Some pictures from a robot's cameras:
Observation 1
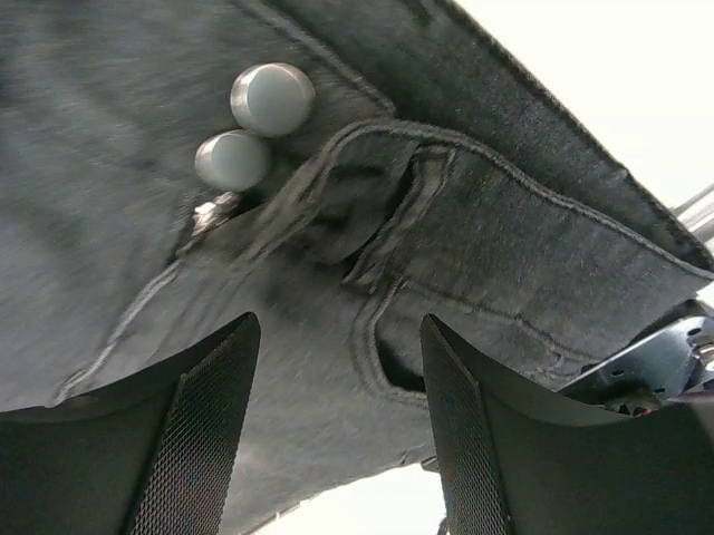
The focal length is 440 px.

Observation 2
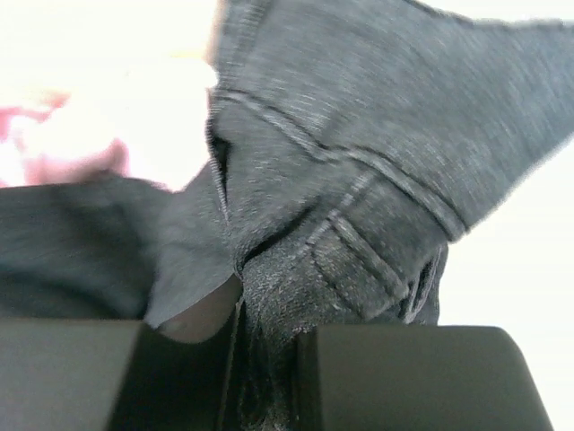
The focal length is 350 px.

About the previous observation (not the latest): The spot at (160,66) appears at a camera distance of 0.11 m.
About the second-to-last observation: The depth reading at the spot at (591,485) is 0.05 m.
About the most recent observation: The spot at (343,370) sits 0.03 m from the camera.
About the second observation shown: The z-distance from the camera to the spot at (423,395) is 0.03 m.
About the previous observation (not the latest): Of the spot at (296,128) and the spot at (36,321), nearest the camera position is the spot at (296,128).
